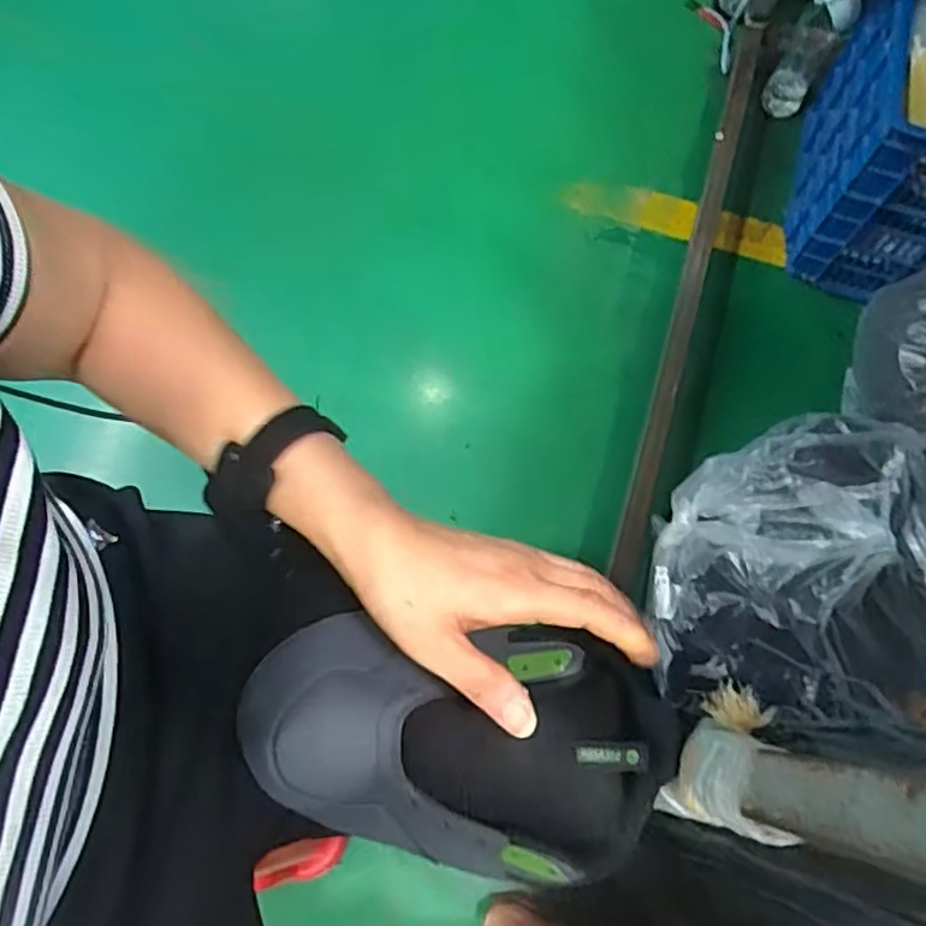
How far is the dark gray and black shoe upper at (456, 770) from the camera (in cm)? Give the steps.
Endpoints: (241, 695), (675, 773)
Real size ~ 26.3 cm
Size in pixels = sqrt((675 - 241)**2 + (773 - 695)**2) = 441 px
Focal length ~ 710 px
Distance from the camera = focal length * real size / size in pixels = 710 * 26.3 / 441 = 42.3 cm
